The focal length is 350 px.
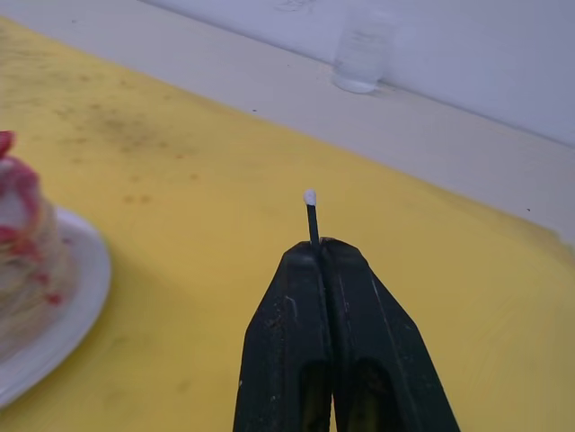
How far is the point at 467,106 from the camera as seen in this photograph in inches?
20.98

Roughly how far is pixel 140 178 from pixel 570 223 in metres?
0.420

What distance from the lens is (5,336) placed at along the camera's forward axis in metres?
0.140

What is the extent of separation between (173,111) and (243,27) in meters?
0.346

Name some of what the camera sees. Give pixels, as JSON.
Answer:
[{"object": "unlit match", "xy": [311, 216]}]

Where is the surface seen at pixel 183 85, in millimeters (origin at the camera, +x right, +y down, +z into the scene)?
(-124, -150, 418)

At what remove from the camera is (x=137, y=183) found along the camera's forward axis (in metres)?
0.258

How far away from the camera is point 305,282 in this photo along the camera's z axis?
72mm

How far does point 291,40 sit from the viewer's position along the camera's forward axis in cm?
58.5

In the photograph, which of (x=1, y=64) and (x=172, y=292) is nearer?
(x=172, y=292)

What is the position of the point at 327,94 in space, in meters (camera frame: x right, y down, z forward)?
(0.056, -0.161, 0.481)

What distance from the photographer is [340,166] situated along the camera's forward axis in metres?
0.326

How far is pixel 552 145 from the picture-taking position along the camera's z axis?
508 mm

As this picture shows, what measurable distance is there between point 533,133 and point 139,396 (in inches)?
23.83

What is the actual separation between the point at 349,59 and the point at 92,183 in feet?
1.315

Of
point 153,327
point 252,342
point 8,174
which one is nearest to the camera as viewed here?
point 252,342

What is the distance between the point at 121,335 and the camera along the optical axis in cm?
17.1

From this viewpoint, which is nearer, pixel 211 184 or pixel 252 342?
pixel 252 342
